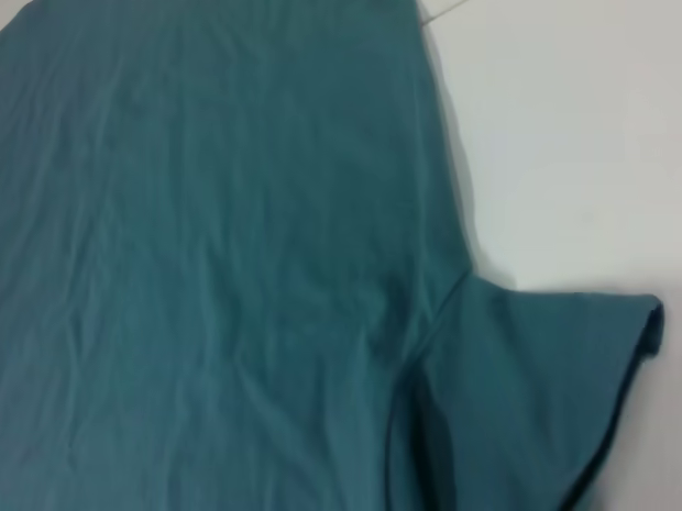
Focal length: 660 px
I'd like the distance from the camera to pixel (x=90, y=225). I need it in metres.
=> 0.433 m
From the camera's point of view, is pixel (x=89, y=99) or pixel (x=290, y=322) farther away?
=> Pixel (x=89, y=99)
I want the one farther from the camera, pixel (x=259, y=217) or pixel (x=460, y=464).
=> Pixel (x=259, y=217)
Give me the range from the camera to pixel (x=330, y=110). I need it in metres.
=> 0.351 m
